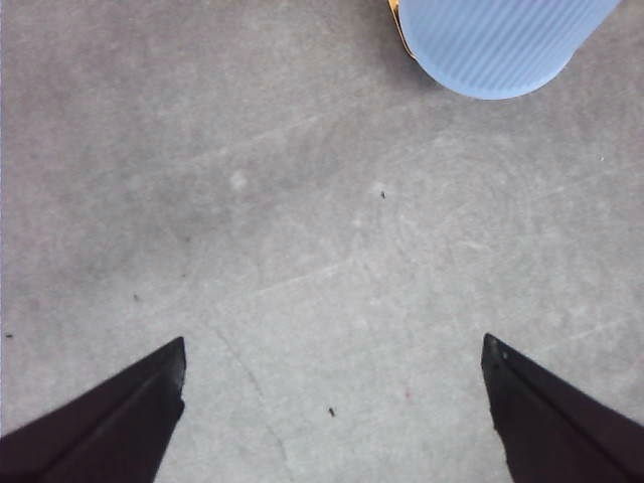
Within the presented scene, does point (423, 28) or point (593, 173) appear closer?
point (423, 28)

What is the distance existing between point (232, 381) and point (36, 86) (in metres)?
0.194

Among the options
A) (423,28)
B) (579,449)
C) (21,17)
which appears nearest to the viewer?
(579,449)

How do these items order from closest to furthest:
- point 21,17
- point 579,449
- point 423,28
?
point 579,449, point 423,28, point 21,17

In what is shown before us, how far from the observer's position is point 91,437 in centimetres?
8.2

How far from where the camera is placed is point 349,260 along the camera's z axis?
25.4 centimetres

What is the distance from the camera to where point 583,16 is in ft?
0.520

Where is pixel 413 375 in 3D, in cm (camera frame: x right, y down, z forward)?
(4.4, 7.6, 25.7)

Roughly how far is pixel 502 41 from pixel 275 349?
18.6 centimetres

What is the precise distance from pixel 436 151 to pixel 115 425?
0.210 metres

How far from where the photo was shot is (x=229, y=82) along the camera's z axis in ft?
0.823

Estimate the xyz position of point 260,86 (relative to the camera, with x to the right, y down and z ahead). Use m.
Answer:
(-0.041, -0.085, 0.251)

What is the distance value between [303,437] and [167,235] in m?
0.135

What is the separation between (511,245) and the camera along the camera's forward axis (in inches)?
10.07

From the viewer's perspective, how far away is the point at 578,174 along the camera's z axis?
255mm

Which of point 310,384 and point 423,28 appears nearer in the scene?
point 423,28

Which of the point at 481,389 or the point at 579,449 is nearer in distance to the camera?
the point at 579,449

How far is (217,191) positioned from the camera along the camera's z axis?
0.252m

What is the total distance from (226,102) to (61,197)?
4.09 inches

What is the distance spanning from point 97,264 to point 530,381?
0.756 ft

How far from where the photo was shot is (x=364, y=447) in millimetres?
257

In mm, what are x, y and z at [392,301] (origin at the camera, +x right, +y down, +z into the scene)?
(32, 34, 255)

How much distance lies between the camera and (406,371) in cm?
25.7
